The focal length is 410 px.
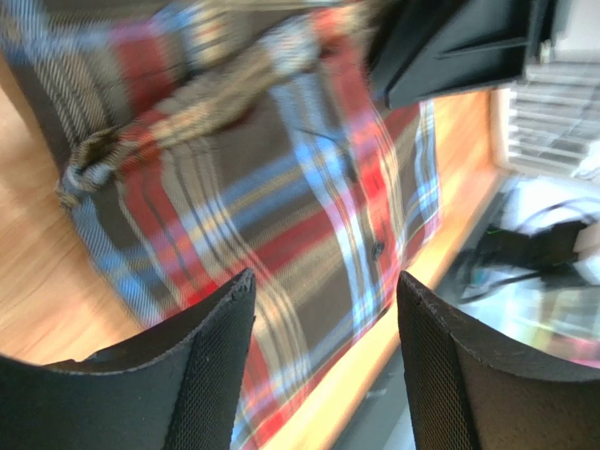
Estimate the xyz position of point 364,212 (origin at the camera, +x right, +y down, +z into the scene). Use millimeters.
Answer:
(41, -8, 255)

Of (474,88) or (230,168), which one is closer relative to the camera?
(230,168)

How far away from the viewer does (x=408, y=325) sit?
0.122 meters

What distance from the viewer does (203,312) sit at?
102 mm

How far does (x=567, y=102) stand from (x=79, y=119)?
0.457 m

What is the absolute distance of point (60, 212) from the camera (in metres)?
0.153

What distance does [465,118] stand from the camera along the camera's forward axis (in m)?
0.426

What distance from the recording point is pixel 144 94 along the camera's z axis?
16.4 cm

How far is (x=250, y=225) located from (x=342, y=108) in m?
0.088

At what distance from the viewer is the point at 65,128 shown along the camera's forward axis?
0.148 meters

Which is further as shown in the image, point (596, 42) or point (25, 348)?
point (596, 42)

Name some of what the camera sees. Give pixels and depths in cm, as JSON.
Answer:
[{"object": "plaid cloth", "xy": [296, 187], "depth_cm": 21.5}]

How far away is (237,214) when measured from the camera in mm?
194

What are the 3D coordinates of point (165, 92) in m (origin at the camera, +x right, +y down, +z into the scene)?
(-0.055, -0.054, 0.169)

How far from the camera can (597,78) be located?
37.8 centimetres

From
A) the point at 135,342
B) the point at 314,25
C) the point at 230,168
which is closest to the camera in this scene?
the point at 135,342

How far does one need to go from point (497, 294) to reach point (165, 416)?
0.666 m

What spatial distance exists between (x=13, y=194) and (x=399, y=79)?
186 mm
